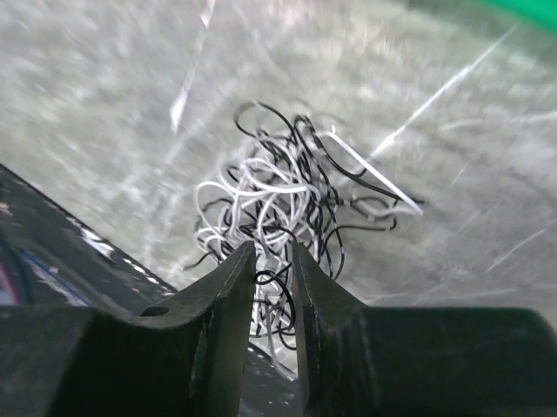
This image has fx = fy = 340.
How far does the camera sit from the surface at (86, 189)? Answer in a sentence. The surface at (86, 189) is at a depth of 255 millimetres.
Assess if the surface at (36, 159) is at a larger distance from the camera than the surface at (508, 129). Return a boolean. True
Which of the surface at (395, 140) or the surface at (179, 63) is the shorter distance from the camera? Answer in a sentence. When the surface at (395, 140) and the surface at (179, 63) are compared by distance to the camera, the closer is the surface at (395, 140).
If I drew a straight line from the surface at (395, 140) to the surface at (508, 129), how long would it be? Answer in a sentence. In the real scene, the surface at (395, 140) and the surface at (508, 129) are separated by 47 millimetres, point to point.
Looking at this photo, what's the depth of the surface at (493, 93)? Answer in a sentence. Looking through the camera, the surface at (493, 93) is about 145 millimetres away.
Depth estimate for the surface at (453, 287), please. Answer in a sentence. Seen from the camera, the surface at (453, 287) lies at a depth of 169 millimetres.
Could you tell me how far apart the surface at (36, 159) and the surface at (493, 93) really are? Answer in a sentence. The 3D distance between the surface at (36, 159) and the surface at (493, 93) comes to 315 millimetres.
